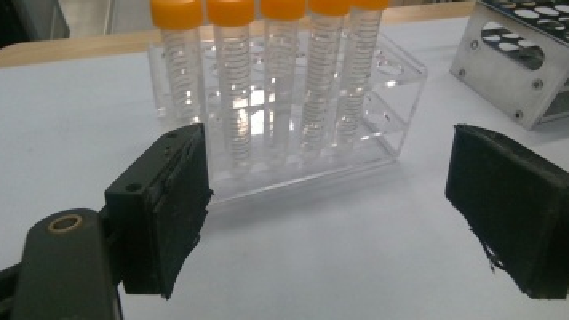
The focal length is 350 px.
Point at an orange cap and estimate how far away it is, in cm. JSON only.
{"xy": [229, 0], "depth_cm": 14.2}
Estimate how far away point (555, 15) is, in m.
0.289
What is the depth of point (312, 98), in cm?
18.9
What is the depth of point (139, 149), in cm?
24.6
